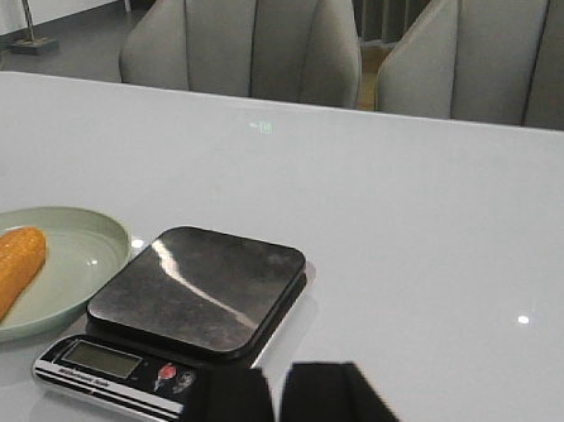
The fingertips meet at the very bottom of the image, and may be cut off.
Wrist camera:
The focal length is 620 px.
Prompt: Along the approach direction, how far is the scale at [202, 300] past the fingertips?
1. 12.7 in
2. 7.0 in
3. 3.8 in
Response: 1. 12.7 in

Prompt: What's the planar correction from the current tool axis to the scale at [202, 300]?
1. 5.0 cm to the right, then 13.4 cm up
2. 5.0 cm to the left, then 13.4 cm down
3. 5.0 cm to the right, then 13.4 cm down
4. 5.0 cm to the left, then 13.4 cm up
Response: 2. 5.0 cm to the left, then 13.4 cm down

